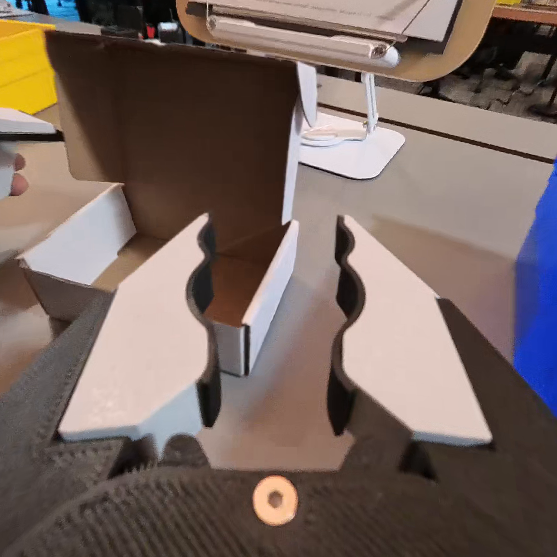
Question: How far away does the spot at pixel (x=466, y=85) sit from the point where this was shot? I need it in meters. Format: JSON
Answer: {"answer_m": 3.109}

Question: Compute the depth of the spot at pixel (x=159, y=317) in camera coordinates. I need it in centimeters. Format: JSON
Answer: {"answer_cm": 8.6}

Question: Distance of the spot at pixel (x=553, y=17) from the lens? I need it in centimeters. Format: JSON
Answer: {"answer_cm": 123.6}

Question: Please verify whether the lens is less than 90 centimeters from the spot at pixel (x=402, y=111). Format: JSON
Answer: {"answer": true}

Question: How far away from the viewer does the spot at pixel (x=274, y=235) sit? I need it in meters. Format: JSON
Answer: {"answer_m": 0.274}

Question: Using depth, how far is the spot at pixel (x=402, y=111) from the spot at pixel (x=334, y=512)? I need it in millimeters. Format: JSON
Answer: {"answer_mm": 661}

